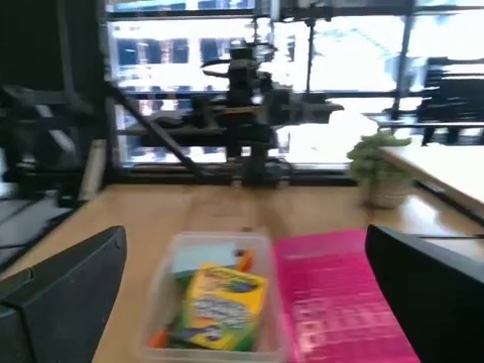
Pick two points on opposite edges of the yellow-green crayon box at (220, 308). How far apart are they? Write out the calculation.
True size ≈ 7.1 cm
Edge pixels: (186, 300), (259, 318)
Size in pixels = sqrt((259 - 186)^2 + (318 - 300)^2) = 75 px
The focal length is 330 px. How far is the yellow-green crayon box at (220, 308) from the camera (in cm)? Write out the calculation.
Depth = focal length * true size / size in pixels = 330 * 7.1 / 75 = 31.2 cm
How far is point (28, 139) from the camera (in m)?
0.844
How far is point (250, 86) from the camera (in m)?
0.598
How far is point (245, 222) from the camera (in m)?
0.588
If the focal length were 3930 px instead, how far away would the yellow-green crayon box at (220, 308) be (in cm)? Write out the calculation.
Depth = focal length * true size / size in pixels = 3930 * 7.1 / 75 = 372.0 cm
